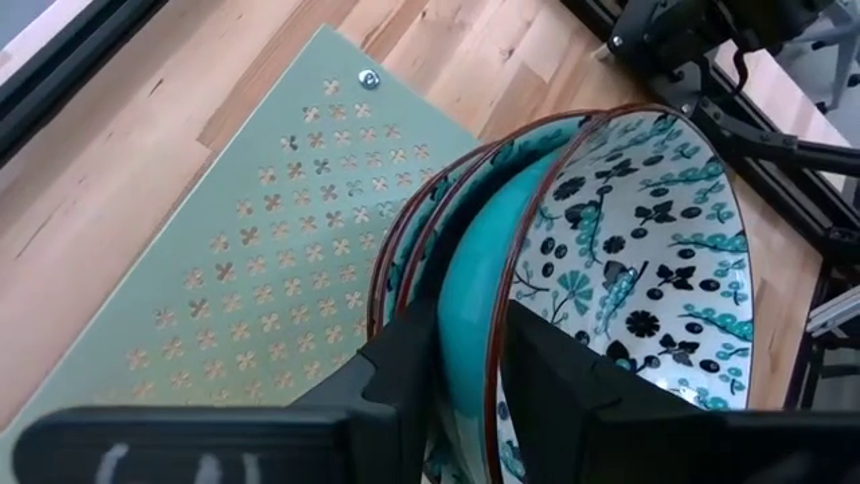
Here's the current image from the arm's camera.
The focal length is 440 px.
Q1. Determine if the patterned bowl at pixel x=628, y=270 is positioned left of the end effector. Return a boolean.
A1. False

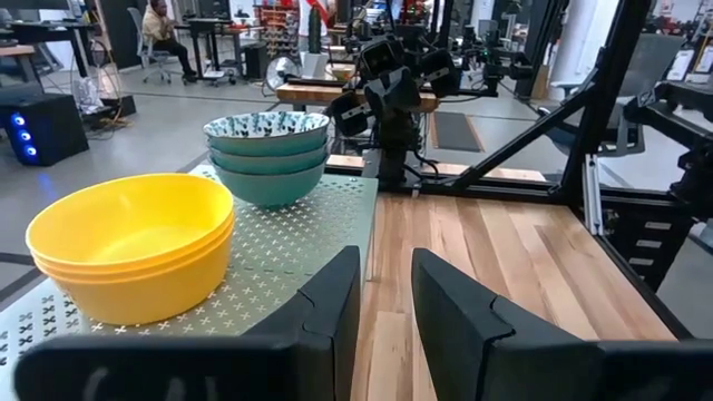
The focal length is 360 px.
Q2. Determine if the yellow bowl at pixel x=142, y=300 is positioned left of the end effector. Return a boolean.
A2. True

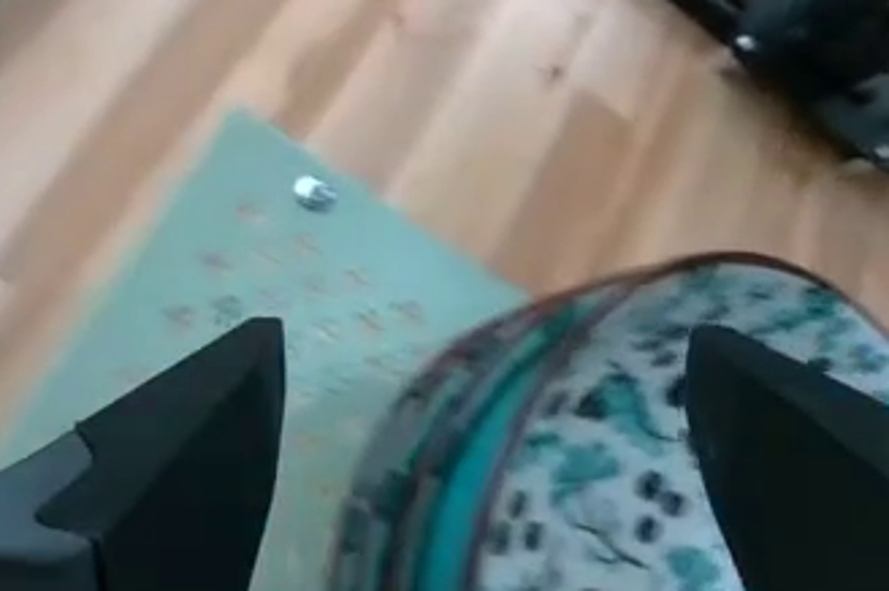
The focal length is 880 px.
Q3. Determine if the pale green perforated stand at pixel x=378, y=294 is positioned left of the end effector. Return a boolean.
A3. True

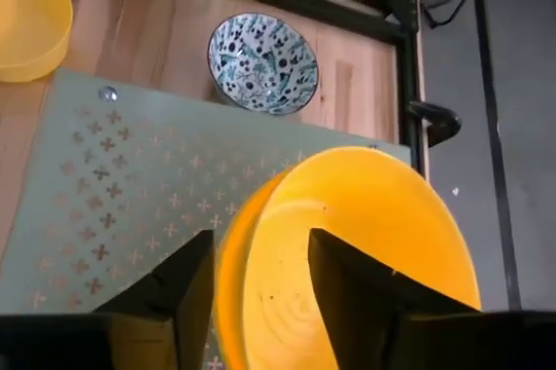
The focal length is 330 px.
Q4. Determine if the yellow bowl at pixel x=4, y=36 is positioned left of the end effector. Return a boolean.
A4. True

